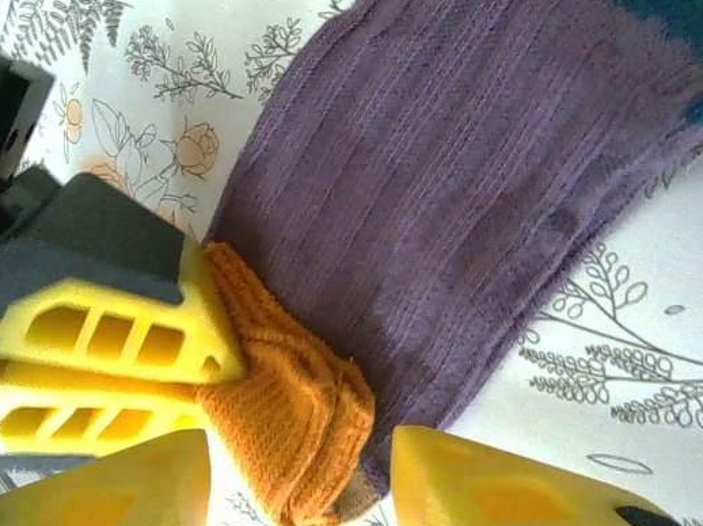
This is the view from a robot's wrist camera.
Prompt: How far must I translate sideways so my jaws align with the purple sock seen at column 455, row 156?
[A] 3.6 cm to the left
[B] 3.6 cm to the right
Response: [B]

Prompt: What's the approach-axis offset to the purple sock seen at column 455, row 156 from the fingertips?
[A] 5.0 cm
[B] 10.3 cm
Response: [A]

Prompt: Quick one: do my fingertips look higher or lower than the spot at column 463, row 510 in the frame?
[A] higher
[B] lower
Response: [A]

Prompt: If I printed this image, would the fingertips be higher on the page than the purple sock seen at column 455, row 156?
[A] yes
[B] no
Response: [B]

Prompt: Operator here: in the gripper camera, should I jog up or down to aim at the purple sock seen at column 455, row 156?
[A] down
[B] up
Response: [B]

